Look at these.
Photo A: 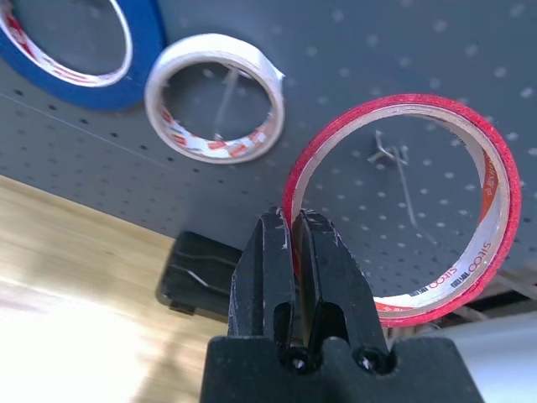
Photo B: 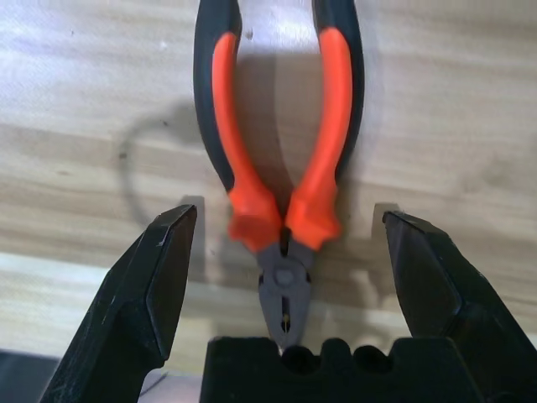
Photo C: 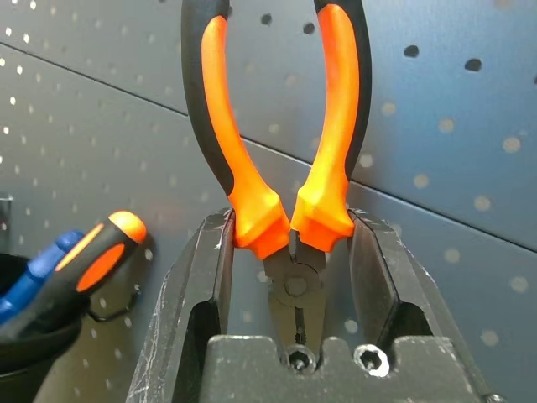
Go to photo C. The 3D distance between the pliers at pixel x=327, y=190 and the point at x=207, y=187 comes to 8.5 centimetres.
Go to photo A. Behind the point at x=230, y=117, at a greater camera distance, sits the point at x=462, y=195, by 4.1 centimetres.
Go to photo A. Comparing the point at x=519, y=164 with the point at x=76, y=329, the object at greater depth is the point at x=76, y=329.
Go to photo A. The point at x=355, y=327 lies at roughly 7.6 centimetres from the camera.
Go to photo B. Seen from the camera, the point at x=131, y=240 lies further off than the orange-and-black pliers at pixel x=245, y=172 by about 2.7 centimetres.
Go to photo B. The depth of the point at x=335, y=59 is 10.4 centimetres.
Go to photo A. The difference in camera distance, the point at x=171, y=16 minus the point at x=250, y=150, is -5.1 centimetres.
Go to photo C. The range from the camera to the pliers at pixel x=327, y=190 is 12.2 centimetres.
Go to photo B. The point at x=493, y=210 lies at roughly 13.9 centimetres from the camera.
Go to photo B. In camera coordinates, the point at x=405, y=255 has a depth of 10.9 centimetres.
